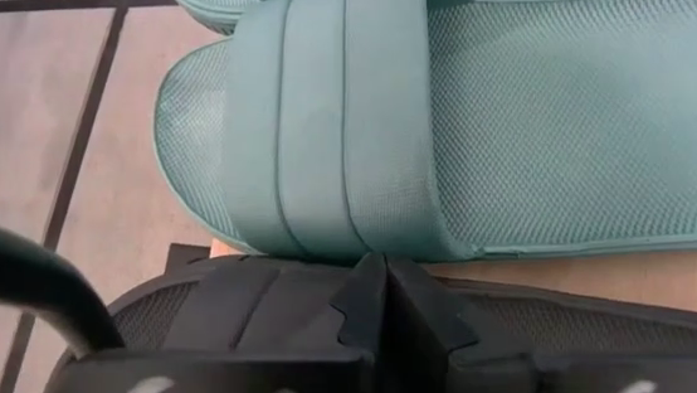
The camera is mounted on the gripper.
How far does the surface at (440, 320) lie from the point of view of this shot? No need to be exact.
approximately 68 mm
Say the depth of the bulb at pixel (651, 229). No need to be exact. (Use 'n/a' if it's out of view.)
n/a
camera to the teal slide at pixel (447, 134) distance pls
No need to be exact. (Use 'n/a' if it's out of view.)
approximately 132 mm
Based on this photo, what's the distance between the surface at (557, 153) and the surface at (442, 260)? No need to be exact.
approximately 49 mm
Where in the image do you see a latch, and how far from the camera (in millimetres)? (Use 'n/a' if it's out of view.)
n/a
